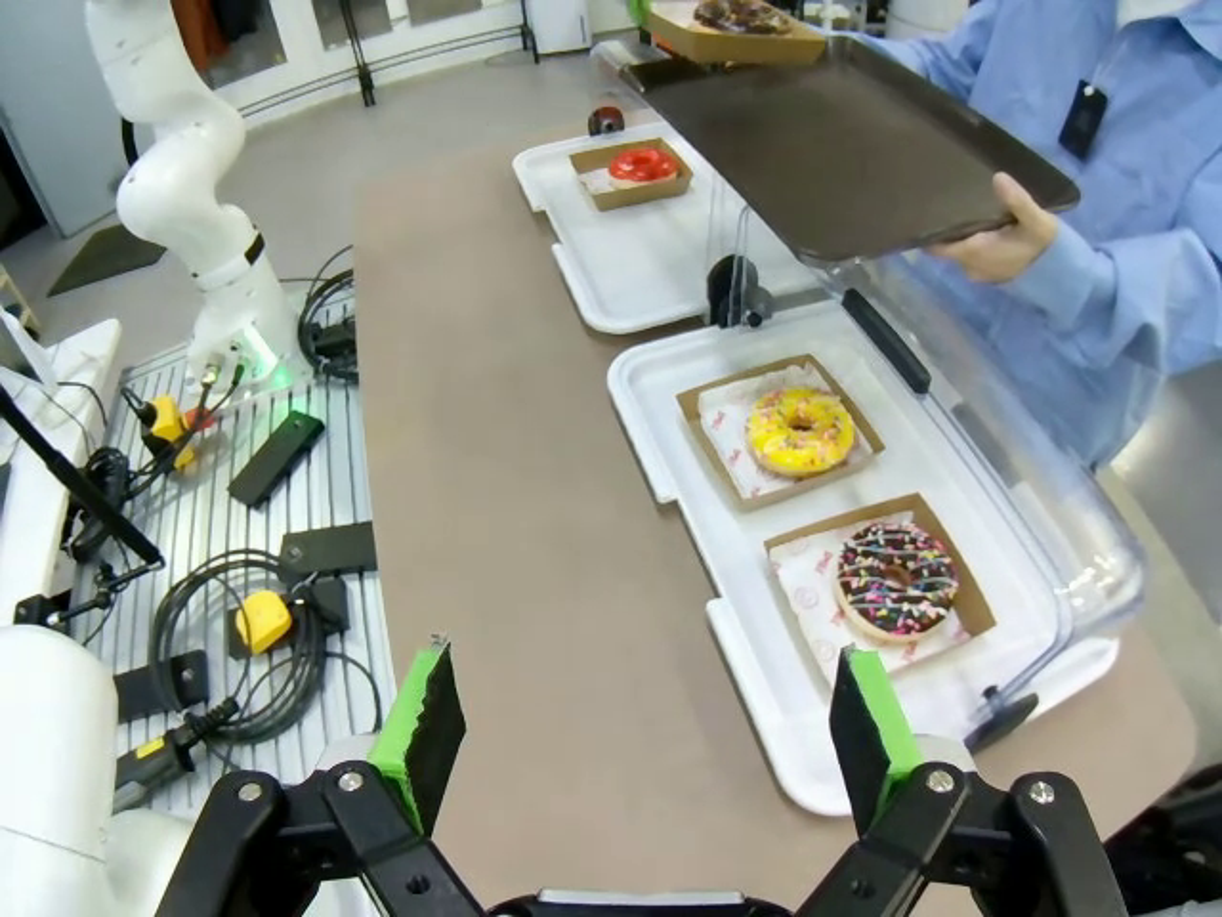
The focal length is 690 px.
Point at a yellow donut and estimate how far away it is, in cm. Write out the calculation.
Location: (799, 428)
Opposite edges: (747, 432), (854, 432)
Size in pixels = 854 - 747 = 107 px
Actual size ≈ 9.4 cm
Distance = focal length * actual size / size in pixels = 690 * 9.4 / 107 = 60.6 cm
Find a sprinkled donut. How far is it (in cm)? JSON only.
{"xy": [898, 581], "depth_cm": 47.6}
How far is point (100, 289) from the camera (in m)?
2.639
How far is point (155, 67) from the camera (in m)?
0.543
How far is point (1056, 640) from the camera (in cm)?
31.4
